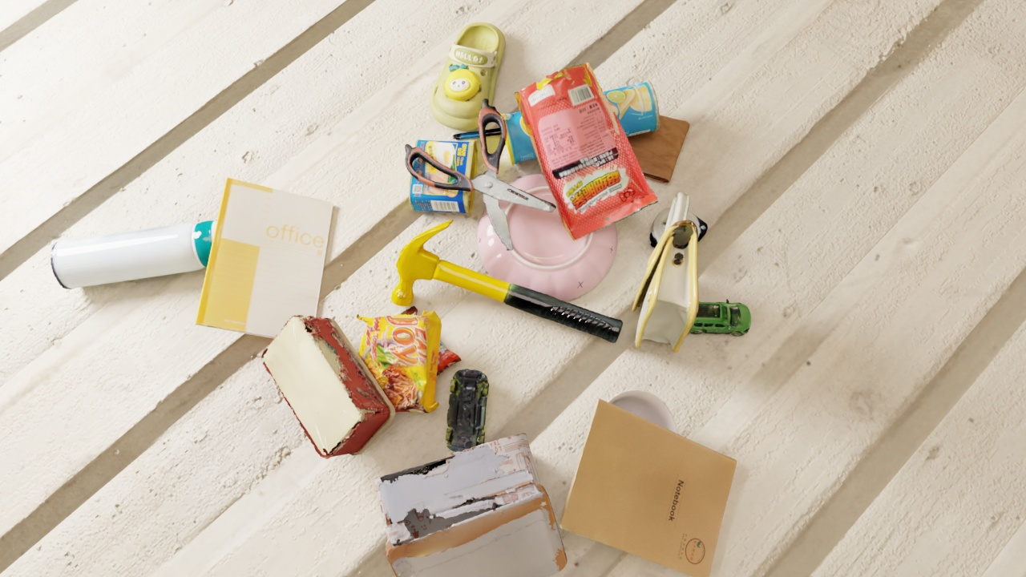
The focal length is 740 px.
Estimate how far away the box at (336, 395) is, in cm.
88.1
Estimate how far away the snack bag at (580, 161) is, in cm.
95.2
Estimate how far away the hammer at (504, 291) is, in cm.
94.5
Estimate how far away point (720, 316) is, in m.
0.928
